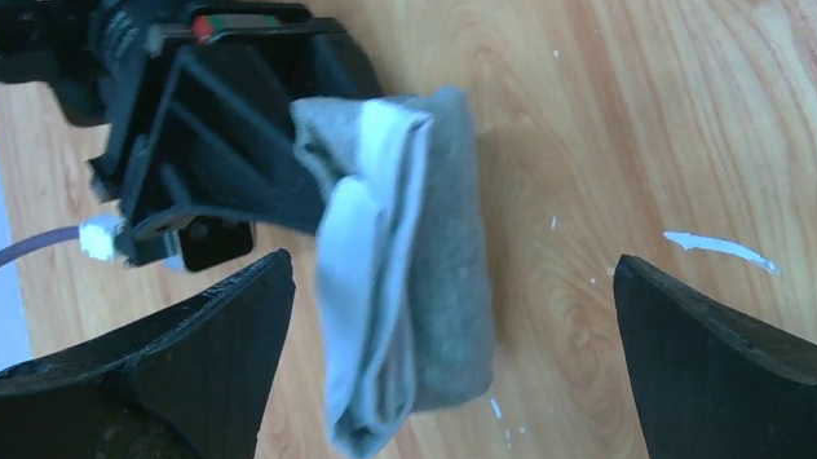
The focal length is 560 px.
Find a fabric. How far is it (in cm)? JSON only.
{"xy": [387, 149], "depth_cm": 13.7}
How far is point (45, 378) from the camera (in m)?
0.068
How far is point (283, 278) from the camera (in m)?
0.139
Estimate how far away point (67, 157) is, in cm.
44.5
